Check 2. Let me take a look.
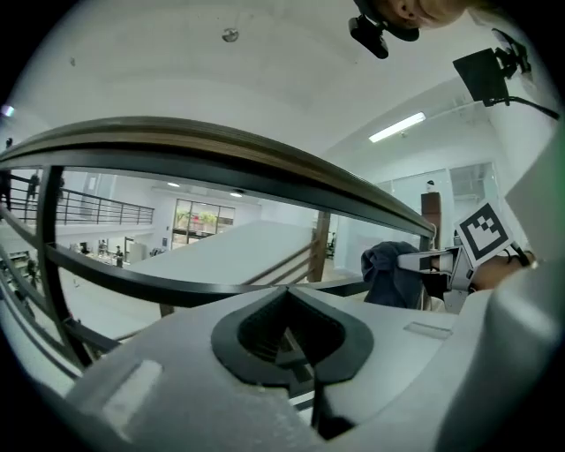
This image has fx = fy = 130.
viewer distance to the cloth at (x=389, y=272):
0.20 metres.
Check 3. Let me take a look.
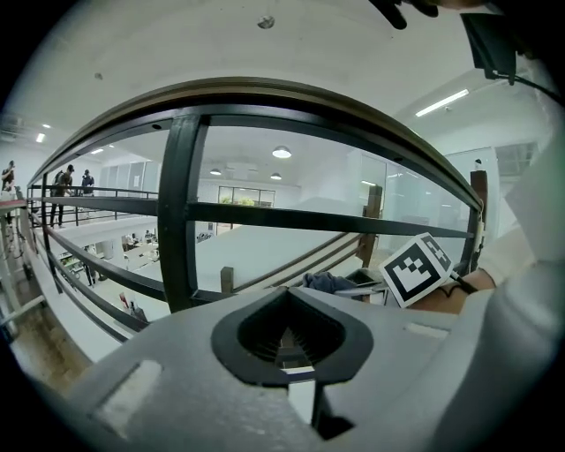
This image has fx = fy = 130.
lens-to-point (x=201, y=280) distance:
1.64 metres.
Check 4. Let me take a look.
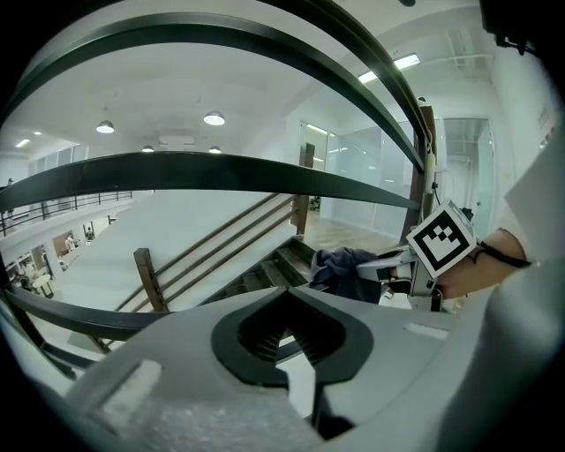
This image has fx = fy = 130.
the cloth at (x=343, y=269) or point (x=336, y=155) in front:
The cloth at (x=343, y=269).
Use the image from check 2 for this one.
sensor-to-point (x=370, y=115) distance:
1.05 metres.
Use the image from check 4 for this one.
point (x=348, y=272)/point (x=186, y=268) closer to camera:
Point (x=348, y=272).
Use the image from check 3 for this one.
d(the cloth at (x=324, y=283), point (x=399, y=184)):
4.15 metres.
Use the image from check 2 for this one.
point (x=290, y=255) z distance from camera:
1.76 metres.
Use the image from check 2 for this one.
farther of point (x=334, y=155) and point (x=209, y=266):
Point (x=334, y=155).
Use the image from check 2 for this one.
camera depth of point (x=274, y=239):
1.70 metres.
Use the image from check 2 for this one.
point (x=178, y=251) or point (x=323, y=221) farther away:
Point (x=323, y=221).
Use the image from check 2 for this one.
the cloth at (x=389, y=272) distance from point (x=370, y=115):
1.68 metres.
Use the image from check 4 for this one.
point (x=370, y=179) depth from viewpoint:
2.57 metres.
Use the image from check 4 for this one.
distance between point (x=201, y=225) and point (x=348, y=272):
1.52 metres.
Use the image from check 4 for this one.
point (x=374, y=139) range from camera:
2.35 metres.
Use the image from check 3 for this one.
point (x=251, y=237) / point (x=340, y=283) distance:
1.52 metres.
